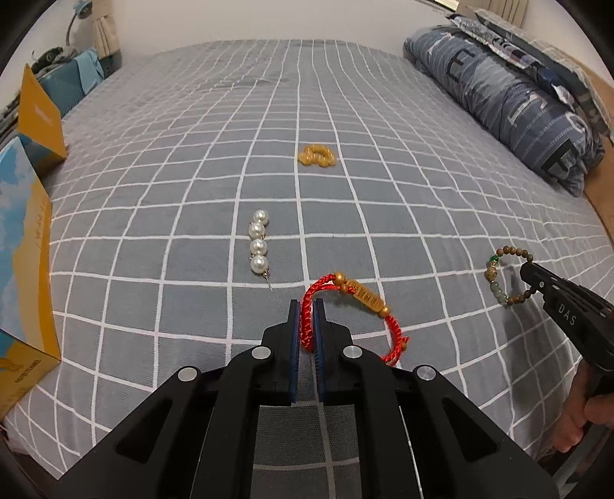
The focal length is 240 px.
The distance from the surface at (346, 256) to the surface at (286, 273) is 4.3 centimetres.
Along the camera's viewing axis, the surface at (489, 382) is 11.5 centimetres out.
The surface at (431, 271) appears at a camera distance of 16.2 centimetres.
